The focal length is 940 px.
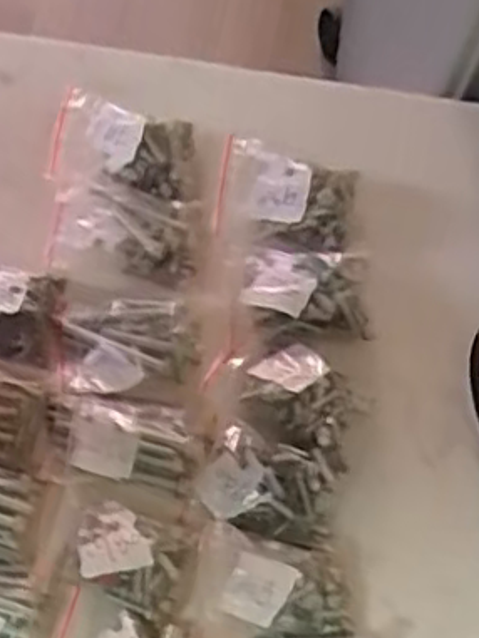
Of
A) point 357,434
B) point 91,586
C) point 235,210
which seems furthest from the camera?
point 235,210

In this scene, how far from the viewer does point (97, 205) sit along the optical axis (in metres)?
0.405

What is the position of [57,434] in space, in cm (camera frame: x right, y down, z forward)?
(-7.3, 4.6, 37.3)

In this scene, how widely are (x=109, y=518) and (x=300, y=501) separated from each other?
7.3 cm

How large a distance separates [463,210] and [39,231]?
18.5 centimetres

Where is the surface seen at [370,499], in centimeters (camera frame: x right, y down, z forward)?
(5.3, 7.3, 37.3)

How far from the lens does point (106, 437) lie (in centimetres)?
36.2

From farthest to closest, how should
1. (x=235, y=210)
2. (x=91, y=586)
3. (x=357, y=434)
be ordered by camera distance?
(x=235, y=210)
(x=357, y=434)
(x=91, y=586)

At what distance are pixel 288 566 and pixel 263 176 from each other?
0.166 meters

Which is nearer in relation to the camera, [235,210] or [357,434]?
[357,434]

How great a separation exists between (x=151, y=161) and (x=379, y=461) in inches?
6.25

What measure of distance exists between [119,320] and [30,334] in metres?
0.037

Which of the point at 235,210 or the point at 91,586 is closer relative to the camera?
the point at 91,586

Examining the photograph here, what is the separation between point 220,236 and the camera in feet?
1.331

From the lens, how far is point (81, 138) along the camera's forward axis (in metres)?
0.415

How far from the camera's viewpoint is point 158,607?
13.29 inches

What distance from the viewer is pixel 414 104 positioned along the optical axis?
17.57 inches

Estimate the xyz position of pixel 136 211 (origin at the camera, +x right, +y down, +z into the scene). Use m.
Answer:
(-0.044, -0.044, 0.404)

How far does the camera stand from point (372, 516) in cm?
37.1

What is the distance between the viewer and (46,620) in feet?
1.077

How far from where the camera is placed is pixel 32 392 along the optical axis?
36.8cm

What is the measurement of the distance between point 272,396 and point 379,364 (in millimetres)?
51

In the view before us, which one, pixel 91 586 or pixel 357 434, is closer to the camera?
pixel 91 586
